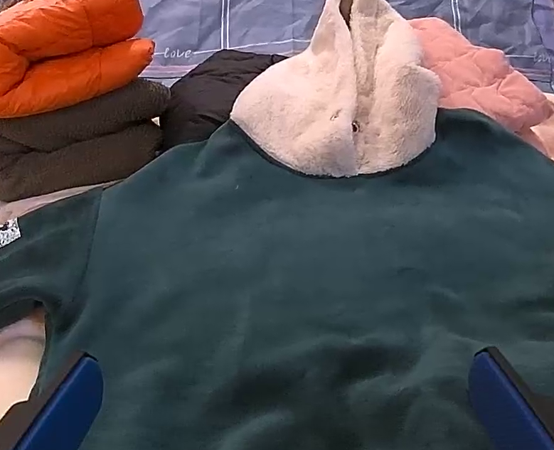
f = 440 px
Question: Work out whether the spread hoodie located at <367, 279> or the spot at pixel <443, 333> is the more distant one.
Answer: spread hoodie located at <367, 279>

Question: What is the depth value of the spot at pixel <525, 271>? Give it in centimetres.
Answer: 30.7

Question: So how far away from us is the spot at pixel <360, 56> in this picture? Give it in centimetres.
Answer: 49.1

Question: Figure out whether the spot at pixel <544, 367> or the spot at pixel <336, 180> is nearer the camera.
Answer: spot at pixel <544, 367>

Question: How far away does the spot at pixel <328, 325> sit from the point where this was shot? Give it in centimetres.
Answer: 27.5

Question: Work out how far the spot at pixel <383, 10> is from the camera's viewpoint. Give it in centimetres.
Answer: 53.9

